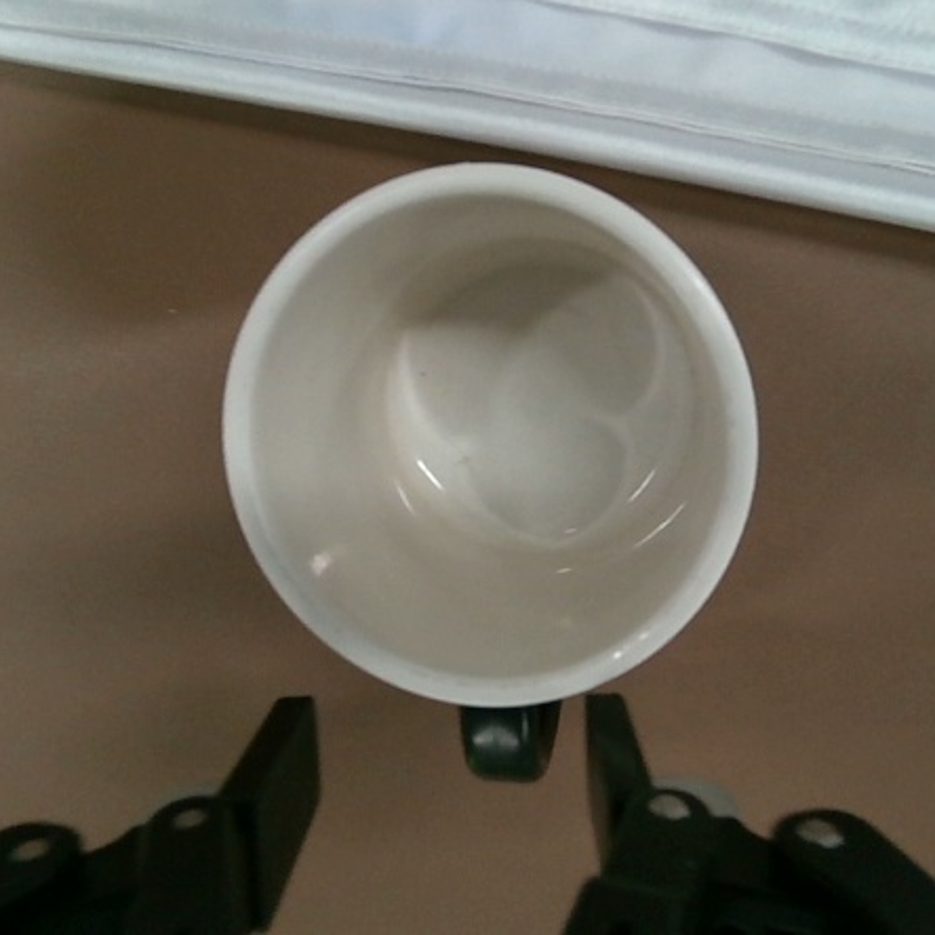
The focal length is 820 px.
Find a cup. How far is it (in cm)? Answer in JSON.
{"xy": [491, 407], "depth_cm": 20.0}
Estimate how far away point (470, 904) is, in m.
0.231
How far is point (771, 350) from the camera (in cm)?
20.8
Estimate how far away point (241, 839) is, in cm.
11.4
